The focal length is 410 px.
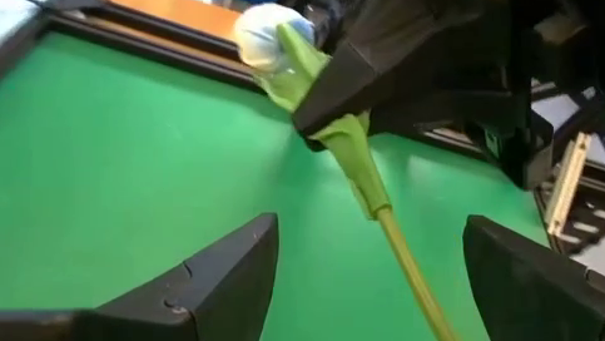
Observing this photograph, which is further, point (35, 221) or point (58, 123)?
point (58, 123)

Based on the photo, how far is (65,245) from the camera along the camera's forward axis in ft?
1.251

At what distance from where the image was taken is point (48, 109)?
45.8 centimetres

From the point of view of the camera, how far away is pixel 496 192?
57.4 centimetres

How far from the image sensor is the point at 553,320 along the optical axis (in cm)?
6.5

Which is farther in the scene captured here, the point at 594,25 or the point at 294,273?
the point at 294,273

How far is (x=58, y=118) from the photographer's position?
1.494 feet

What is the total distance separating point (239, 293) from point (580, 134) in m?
0.629

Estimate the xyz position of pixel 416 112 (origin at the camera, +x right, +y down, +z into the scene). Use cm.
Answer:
(4.4, -2.3, 15.3)

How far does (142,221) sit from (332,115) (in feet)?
1.051

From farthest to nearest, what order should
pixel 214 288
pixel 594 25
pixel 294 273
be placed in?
pixel 294 273
pixel 594 25
pixel 214 288

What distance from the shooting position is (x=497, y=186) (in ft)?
1.910

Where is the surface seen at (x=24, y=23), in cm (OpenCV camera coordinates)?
(-33.1, -17.7, 50.5)

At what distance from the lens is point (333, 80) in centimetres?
15.2

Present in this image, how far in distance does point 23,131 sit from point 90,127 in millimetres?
60

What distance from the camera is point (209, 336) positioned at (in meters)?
0.064

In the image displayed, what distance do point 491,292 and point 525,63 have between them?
9.3 centimetres
